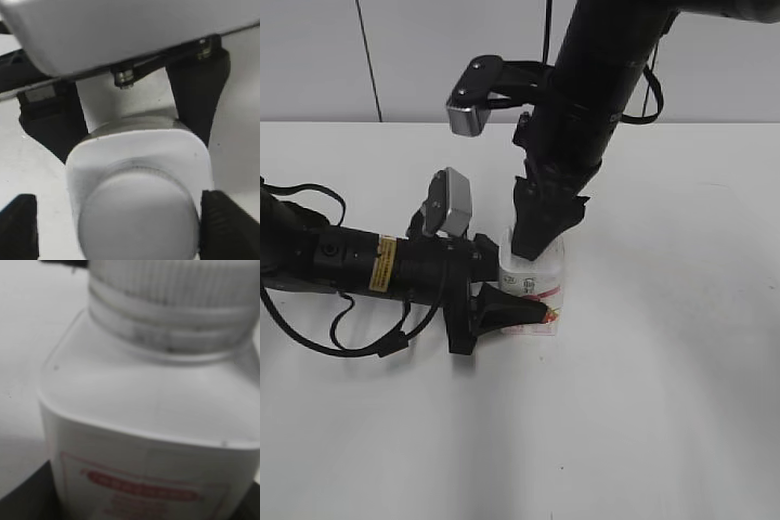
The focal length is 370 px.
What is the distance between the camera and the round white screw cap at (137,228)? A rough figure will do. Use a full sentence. The estimated depth of the round white screw cap at (137,228) from the camera is 12 cm.
